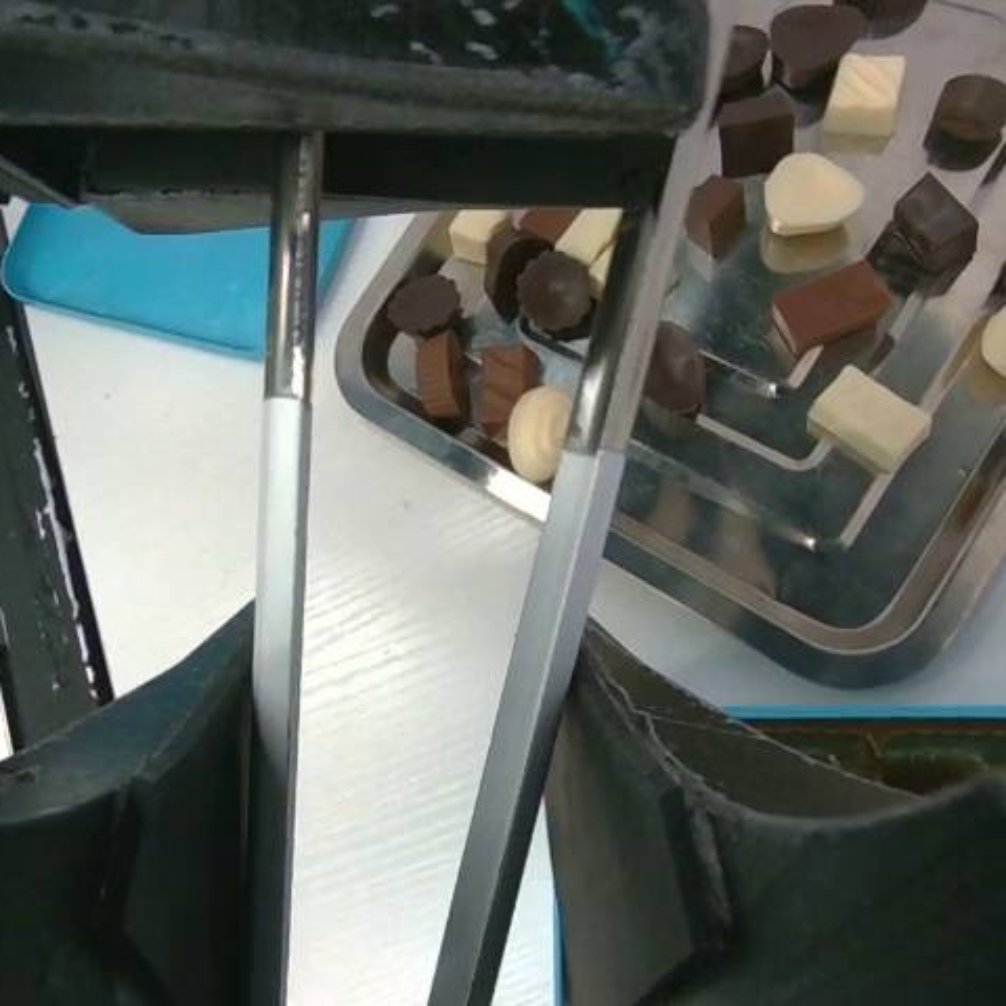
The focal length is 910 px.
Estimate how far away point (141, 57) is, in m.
0.08
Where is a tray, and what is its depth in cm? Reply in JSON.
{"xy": [830, 560], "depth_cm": 31.5}
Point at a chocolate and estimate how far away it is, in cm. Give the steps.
Location: (830, 304)
Opposite edges: (777, 328), (882, 287)
Size in pixels = sqrt((882 - 777)^2 + (328 - 287)^2) = 113 px
Physical size ≈ 3.8 cm
Distance = focal length * physical size / size in pixels = 910 * 3.8 / 113 = 30.6 cm
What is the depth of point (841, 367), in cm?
33.2
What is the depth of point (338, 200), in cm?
11.8
